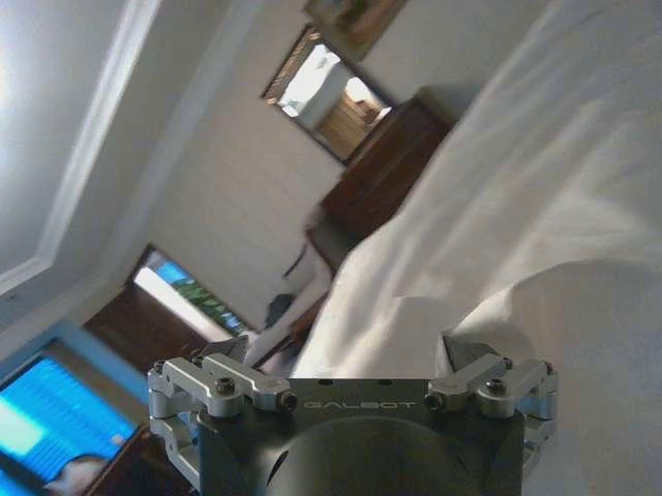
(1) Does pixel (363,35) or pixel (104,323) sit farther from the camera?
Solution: Pixel (104,323)
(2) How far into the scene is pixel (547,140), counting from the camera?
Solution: 0.54m
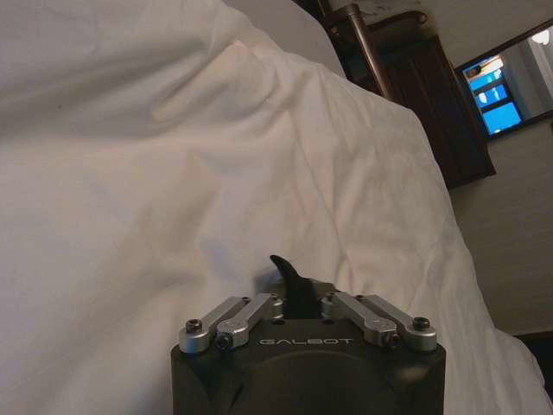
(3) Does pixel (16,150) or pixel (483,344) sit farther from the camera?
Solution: Pixel (483,344)
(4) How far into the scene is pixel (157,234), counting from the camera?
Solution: 0.16m
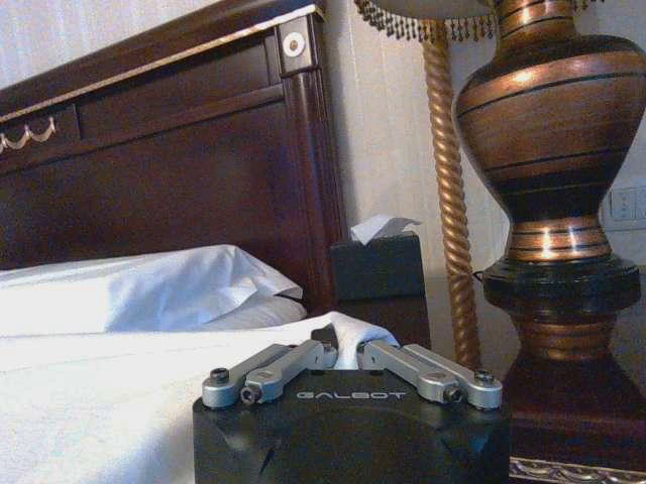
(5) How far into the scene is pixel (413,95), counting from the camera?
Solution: 0.84m
